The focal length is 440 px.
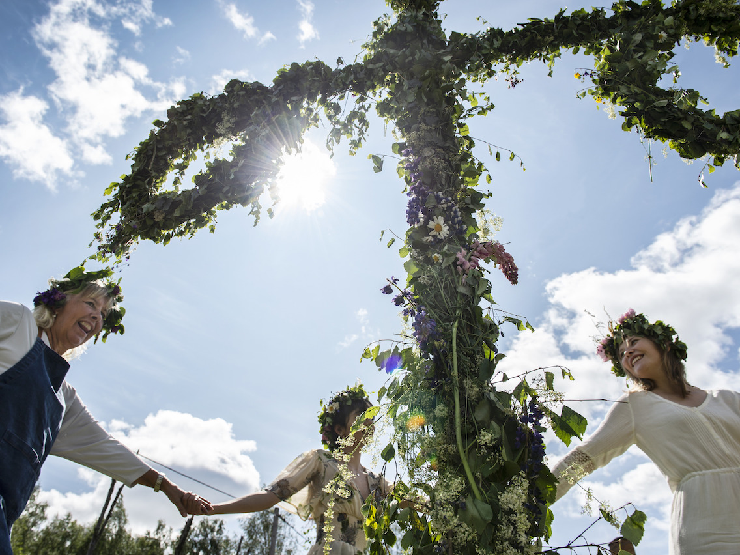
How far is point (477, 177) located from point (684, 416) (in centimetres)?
140

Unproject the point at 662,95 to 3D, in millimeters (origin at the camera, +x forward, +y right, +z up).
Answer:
(2393, 1563, 975)

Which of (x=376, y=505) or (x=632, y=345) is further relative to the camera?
(x=632, y=345)

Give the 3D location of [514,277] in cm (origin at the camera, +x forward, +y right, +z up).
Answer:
(178, 58, 0)

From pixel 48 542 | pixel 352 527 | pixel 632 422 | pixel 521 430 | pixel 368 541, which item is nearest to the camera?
pixel 521 430

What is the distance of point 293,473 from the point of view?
258 centimetres

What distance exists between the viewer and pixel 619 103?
251 cm

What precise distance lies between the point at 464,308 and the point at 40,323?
202cm

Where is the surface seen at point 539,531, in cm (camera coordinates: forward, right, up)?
(133, 51, -76)

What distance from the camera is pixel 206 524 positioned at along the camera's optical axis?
31800 mm

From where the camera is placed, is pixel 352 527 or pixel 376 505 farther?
pixel 352 527

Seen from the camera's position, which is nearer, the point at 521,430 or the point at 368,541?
the point at 521,430

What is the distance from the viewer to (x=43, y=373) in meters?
1.78

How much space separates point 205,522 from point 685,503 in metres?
36.7

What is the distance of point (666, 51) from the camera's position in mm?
2494

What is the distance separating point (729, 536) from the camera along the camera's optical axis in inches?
64.9

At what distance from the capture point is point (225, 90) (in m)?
2.84

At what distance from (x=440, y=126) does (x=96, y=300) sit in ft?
6.79

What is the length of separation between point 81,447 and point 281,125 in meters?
2.17

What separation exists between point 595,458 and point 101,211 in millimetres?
3146

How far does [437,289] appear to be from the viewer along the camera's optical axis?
1768mm

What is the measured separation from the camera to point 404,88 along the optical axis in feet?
7.50

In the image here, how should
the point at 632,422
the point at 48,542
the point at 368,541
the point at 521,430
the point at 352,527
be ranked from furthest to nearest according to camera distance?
the point at 48,542 → the point at 352,527 → the point at 632,422 → the point at 368,541 → the point at 521,430
